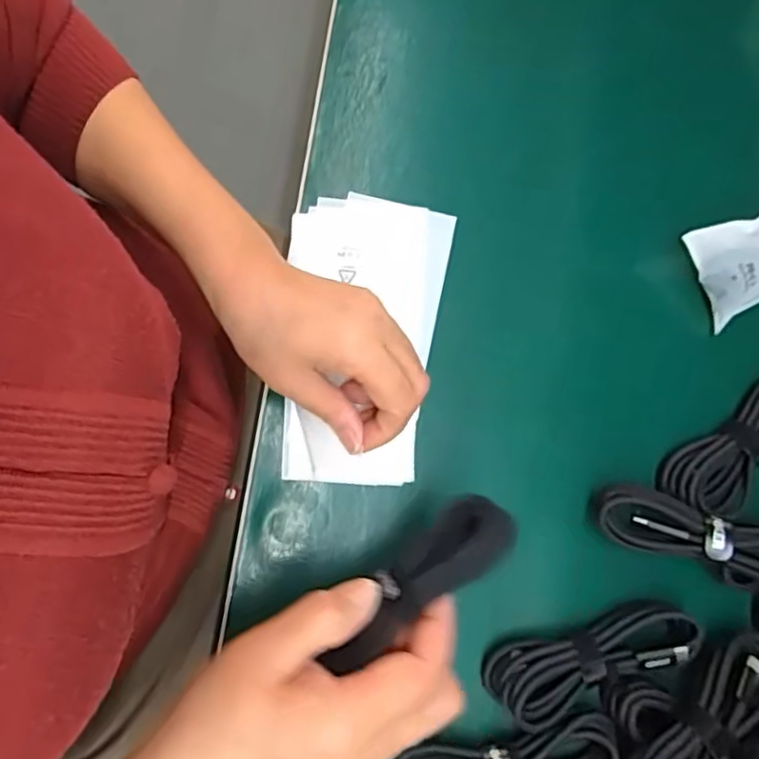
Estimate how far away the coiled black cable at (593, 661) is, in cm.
32.8
